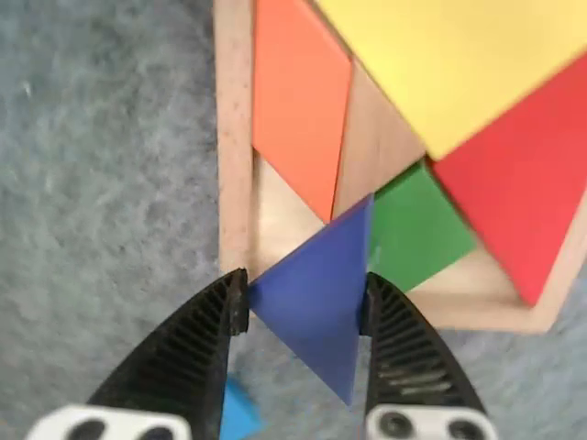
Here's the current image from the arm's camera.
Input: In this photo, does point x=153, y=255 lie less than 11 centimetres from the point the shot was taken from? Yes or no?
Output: No
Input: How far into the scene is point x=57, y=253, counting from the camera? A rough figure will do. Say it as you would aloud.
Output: Fourteen centimetres
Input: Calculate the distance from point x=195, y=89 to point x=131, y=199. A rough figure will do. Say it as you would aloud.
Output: Four centimetres
